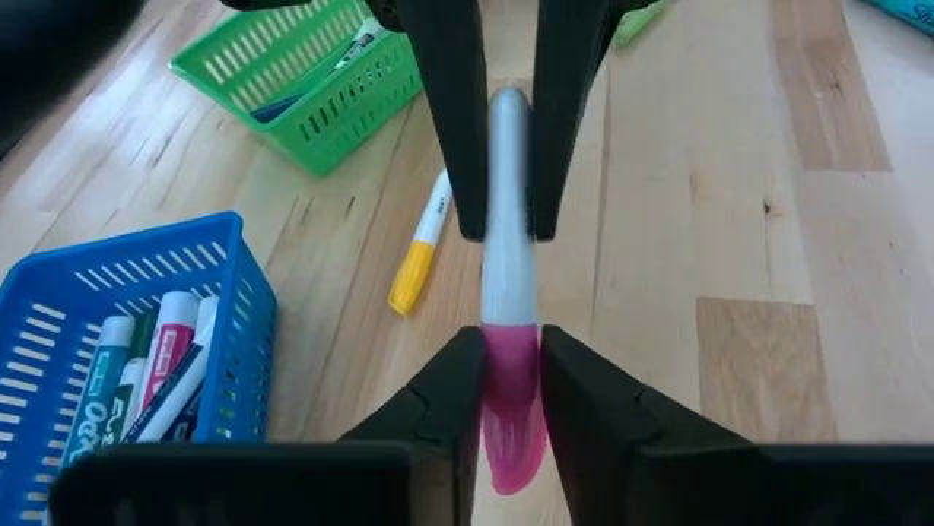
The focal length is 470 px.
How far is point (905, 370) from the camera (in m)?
0.177
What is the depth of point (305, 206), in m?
0.277
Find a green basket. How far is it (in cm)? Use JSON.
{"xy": [267, 56], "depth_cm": 31.6}
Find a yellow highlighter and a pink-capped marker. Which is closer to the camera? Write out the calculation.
Yellow highlighter: pixel (416, 265), depth ~ 23.0 cm
Pink-capped marker: pixel (514, 417), depth ~ 10.1 cm
Comparison: 10.1 < 23.0
Answer: pink-capped marker
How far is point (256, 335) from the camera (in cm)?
21.0
